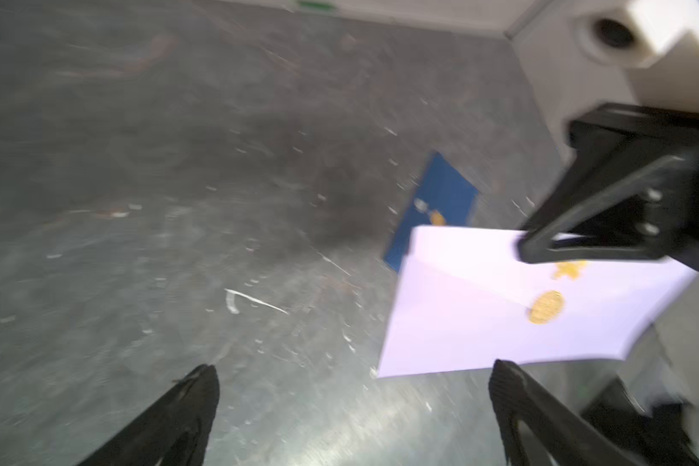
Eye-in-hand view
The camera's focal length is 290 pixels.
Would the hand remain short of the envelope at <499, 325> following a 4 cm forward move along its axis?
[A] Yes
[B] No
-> [A] Yes
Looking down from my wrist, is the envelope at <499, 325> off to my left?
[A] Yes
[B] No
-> [B] No
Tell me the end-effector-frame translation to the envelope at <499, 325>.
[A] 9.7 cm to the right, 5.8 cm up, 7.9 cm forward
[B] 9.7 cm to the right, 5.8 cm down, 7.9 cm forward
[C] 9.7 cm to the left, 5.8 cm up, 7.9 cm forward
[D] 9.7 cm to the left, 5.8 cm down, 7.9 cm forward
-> [B] 9.7 cm to the right, 5.8 cm down, 7.9 cm forward
